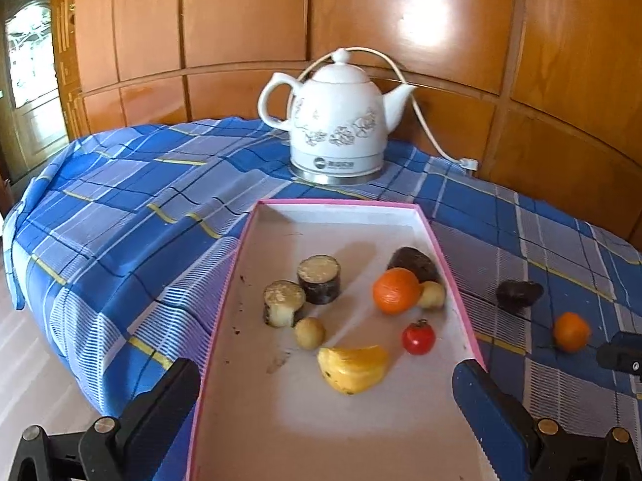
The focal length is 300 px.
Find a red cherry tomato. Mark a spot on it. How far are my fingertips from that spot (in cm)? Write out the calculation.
Where the fingertips would meet: pixel (325, 350), depth ≈ 13.1 cm
Red cherry tomato: pixel (419, 335), depth ≈ 21.2 cm
Forward = object depth - fingertip depth = 21.2 - 13.1 = 8.1 cm
Right of the fingertips ≈ 6.9 cm
Down from the fingertips ≈ 1.3 cm
Total distance = sqrt(forward^2 + right^2 + down^2) = sqrt(8.1^2 + 6.9^2 + 1.3^2) = 10.7 cm
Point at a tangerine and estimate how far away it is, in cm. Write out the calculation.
Location: (397, 289)
Edges: (373, 299), (418, 281)
Size in pixels = sqrt((418 - 373)^2 + (299 - 281)^2) = 48 px
True size ≈ 4.0 cm
Depth = focal length * true size / size in pixels = 300 * 4.0 / 48 = 25.0 cm
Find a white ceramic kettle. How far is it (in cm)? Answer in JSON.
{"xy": [340, 124], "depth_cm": 37.3}
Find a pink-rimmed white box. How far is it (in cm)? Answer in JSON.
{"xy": [279, 444], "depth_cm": 17.2}
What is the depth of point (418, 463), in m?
0.163
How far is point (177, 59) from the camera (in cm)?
60.3
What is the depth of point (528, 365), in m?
0.220
